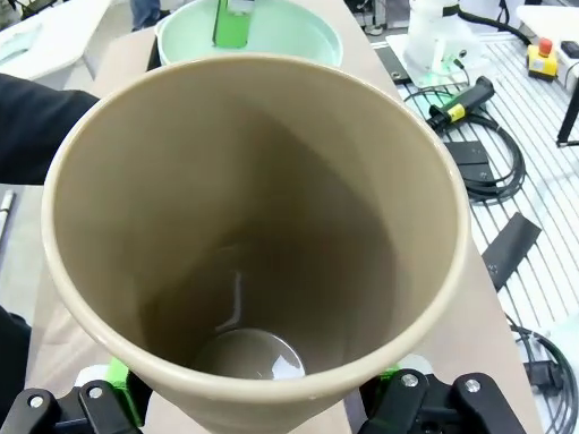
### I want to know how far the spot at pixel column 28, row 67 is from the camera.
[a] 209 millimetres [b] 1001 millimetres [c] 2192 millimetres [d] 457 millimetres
b

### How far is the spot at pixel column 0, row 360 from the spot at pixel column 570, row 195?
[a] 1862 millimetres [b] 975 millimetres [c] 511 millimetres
b

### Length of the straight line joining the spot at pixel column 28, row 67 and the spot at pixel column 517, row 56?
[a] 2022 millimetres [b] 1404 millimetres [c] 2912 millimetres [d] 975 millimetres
b

